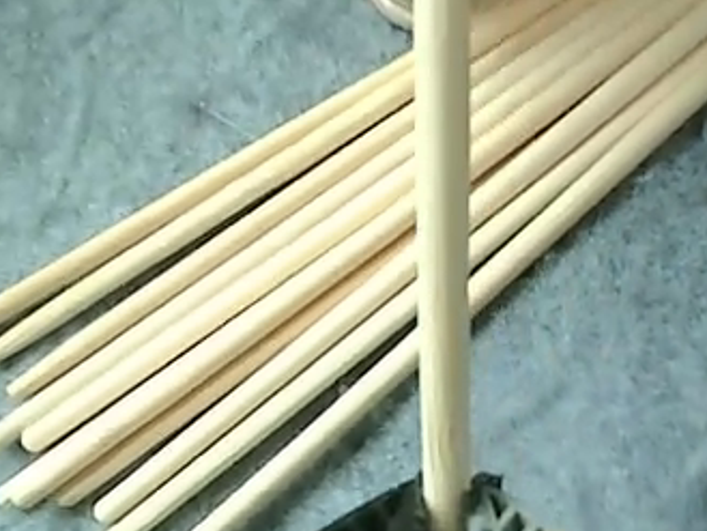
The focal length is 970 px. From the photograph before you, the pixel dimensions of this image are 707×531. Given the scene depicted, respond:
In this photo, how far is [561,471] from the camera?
6.86 inches

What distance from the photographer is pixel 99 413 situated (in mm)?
222

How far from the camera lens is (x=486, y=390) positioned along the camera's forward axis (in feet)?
0.607

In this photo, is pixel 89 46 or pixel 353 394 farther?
pixel 89 46

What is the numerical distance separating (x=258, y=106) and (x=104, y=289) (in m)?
0.054

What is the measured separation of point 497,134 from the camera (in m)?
0.191

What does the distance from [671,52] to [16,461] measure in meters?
0.168

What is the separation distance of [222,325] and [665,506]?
0.329 ft

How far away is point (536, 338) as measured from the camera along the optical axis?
18.3 centimetres

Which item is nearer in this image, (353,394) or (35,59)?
(353,394)

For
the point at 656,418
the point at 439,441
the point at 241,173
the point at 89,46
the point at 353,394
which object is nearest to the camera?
the point at 439,441

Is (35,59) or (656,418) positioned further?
(35,59)

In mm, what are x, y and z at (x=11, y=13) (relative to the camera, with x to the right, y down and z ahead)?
(-86, -63, 266)

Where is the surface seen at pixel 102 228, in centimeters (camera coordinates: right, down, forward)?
(-5.8, -0.8, 23.7)

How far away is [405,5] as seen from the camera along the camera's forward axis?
0.208m

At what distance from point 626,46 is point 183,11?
0.109 meters

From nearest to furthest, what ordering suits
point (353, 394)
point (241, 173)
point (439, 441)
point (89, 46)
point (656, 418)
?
point (439, 441) → point (656, 418) → point (353, 394) → point (241, 173) → point (89, 46)

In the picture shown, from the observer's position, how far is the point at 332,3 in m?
0.224

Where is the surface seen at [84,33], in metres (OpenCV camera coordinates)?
(-0.065, -0.056, 0.253)

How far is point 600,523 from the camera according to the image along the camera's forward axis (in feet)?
0.553

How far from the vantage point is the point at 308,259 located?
20.6 cm

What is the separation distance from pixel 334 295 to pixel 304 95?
0.048 m

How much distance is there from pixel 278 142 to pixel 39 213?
6.7cm
